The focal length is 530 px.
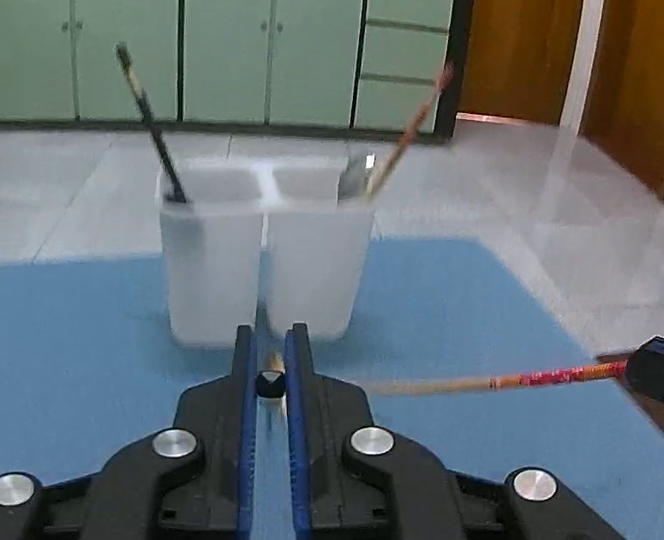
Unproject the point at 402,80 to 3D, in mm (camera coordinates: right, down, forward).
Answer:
(302, -769, 2052)

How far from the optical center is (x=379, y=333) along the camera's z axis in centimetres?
42.6

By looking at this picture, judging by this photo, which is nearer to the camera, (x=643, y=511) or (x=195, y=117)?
(x=643, y=511)

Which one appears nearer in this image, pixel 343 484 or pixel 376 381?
pixel 343 484

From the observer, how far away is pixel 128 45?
6.013ft

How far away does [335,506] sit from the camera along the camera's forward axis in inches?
2.82

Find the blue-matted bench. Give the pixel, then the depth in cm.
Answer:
(29, 393), 31.3 cm

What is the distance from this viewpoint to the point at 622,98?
8.044ft

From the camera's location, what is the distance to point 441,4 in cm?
188.0

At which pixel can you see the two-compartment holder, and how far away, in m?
(264, 255), 0.360 m

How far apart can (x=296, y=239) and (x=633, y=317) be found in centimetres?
134.2

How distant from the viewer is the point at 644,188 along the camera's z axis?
2.180 meters

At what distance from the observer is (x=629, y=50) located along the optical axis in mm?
2334

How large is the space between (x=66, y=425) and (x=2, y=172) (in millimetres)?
1717

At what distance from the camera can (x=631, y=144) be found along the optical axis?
239.6 cm

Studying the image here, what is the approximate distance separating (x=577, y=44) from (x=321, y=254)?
2872 mm

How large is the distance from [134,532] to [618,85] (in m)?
3.102

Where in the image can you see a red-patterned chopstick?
[491,381]

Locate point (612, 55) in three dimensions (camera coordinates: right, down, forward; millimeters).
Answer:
(1572, -1100, 2407)
